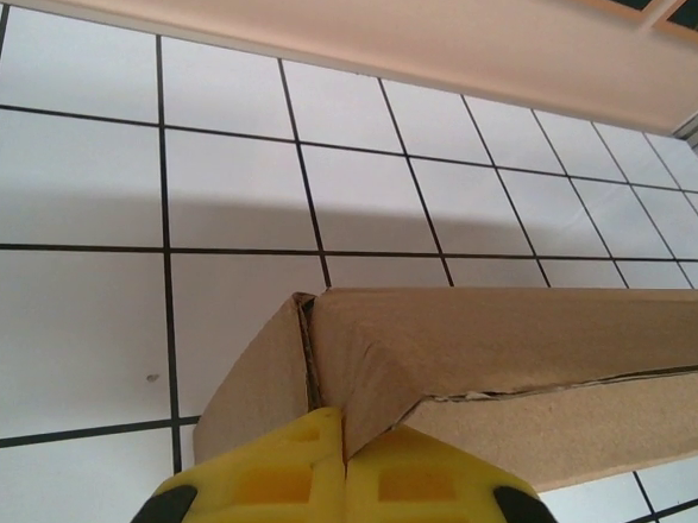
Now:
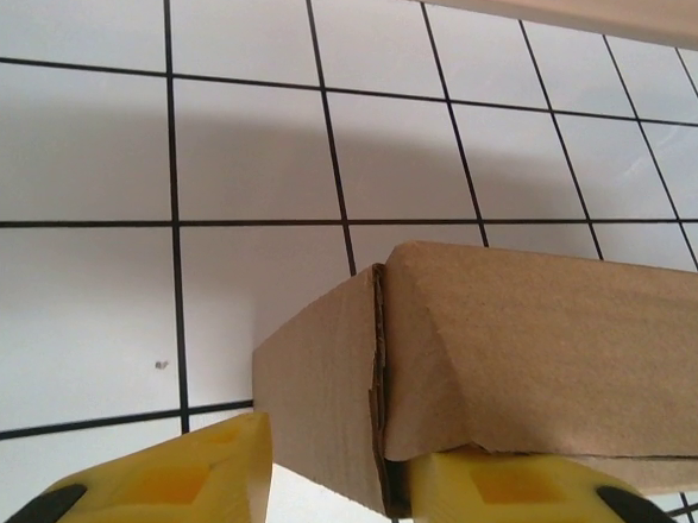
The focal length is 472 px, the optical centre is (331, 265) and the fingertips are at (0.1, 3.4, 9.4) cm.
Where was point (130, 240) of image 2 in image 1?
[124, 266]
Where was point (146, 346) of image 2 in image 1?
[137, 362]
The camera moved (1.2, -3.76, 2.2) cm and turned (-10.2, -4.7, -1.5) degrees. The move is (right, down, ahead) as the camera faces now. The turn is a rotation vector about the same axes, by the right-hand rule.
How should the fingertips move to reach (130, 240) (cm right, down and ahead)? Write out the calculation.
Match in image 1: (124, 266)
Lens distortion: small
Corrected for the turn = (124, 266) rotated by (10.2, 4.7, 1.5) degrees = (167, 178)
Parallax in y = 178 - 240 = -62 px
Pixels from centre = 178 - 265 = -87 px
Depth = (focal length · move down - pixels from centre · move ahead) / parallax = (472 · (-3.76) - (-87) · 2.2) / (-62) = (-1774.72 - (-191.4)) / (-62) = -1583.32 / (-62) = 25.5 cm
Right of the camera = (x - centre x) · depth / focal length = (130 - 331) · 25.5 / 472 = -10.9 cm
Down from the camera = (y - centre y) · depth / focal length = (240 - 265) · 25.5 / 472 = -1.4 cm
From the fingertips = (right, down, depth) - fingertips = (-10.9, -1.4, 25.5) - (0.1, 3.4, 9.4) = (-11.0, -4.8, 16.1) cm
Between the fingers? no
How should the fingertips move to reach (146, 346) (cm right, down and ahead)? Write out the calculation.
Match in image 1: (137, 362)
Lens distortion: small
Corrected for the turn = (137, 362) rotated by (10.2, 4.7, 1.5) degrees = (183, 271)
Parallax in y = 271 - 346 = -75 px
Pixels from centre = 271 - 265 = 6 px
Depth = (focal length · move down - pixels from centre · move ahead) / parallax = (472 · (-3.76) - 6 · 2.2) / (-75) = (-1774.72 - 13.2) / (-75) = -1787.92 / (-75) = 23.8 cm
Right of the camera = (x - centre x) · depth / focal length = (146 - 331) · 23.8 / 472 = -9.3 cm
Down from the camera = (y - centre y) · depth / focal length = (346 - 265) · 23.8 / 472 = 4.1 cm
From the fingertips = (right, down, depth) - fingertips = (-9.3, 4.1, 23.8) - (0.1, 3.4, 9.4) = (-9.4, 0.7, 14.4) cm
Between the fingers? no
